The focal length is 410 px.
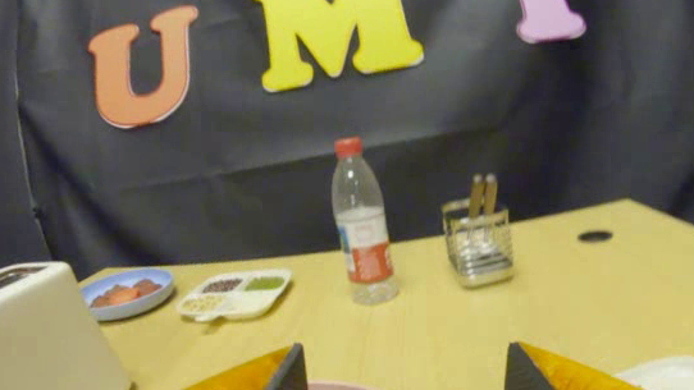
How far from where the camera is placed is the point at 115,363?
1.098ft

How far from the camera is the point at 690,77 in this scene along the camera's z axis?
2.201ft

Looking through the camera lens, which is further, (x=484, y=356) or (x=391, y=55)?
(x=391, y=55)

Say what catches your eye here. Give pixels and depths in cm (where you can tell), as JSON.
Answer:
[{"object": "water bottle", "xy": [363, 224]}, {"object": "divided white dish", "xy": [234, 294], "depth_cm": 59.2}, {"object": "white toaster", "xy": [9, 347]}, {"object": "small blue plate", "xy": [128, 292]}]

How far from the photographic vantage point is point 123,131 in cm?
89.2

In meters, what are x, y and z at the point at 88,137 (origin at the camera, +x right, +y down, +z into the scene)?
(-0.668, -0.149, 0.889)

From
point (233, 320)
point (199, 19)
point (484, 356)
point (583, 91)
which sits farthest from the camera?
point (199, 19)

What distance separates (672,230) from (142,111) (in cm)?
110.5

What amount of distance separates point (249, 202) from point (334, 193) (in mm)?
446

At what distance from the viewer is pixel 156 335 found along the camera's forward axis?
49.2 cm

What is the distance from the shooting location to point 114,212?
91.8 cm

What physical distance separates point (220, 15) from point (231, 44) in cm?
9.0

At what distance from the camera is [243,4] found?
2.760 ft

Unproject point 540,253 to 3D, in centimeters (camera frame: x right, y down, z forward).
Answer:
(28.1, 10.4, 55.4)

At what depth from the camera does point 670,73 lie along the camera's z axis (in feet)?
2.267

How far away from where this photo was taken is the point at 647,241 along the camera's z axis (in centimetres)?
47.6

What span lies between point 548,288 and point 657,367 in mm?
222

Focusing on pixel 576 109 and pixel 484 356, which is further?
pixel 576 109
